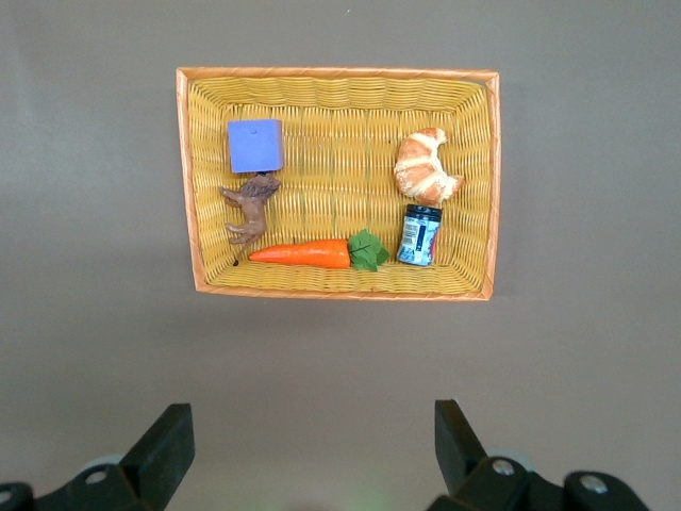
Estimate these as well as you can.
The camera is separated from the spot at (31, 237) by 59.6 centimetres.
In camera coordinates, the spot at (519, 477) has a depth of 10.0 centimetres.
The spot at (535, 73) and the spot at (617, 22) are 11.9 centimetres apart.
